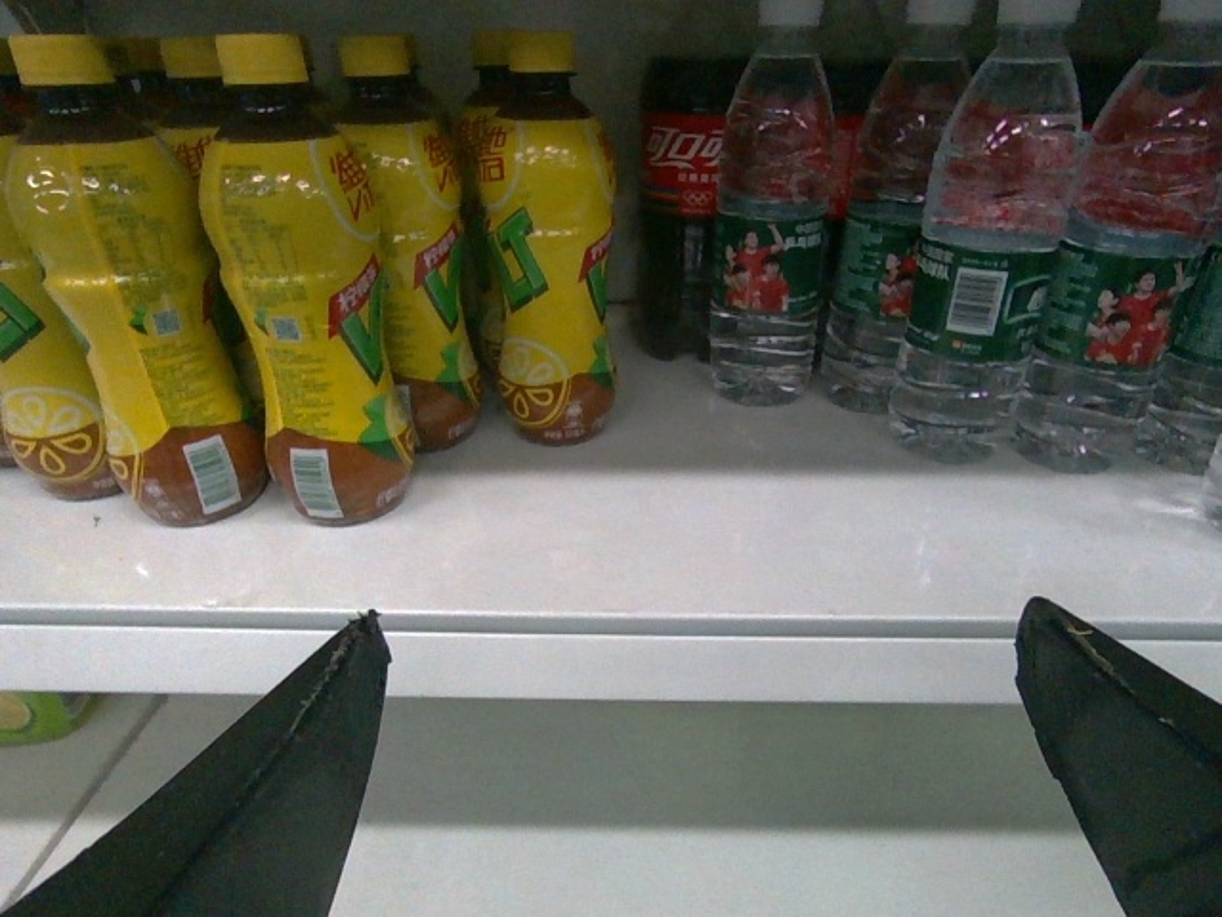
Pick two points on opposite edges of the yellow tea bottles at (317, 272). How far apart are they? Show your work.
Actual size ≈ 6.1 cm
Opposite edges: (230, 295), (379, 256)
Size in the image = √((379 − 230)² + (295 − 256)²) = 154 px
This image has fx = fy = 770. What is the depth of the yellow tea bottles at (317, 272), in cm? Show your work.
Depth = focal length × actual size ÷ size in the image = 770 × 6.1 ÷ 154 = 30.5 cm
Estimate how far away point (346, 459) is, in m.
0.343
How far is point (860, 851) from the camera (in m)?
0.492
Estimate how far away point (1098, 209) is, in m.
0.351
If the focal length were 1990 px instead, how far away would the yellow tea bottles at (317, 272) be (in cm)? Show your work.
Depth = focal length × actual size ÷ size in the image = 1990 × 6.1 ÷ 154 = 78.8 cm
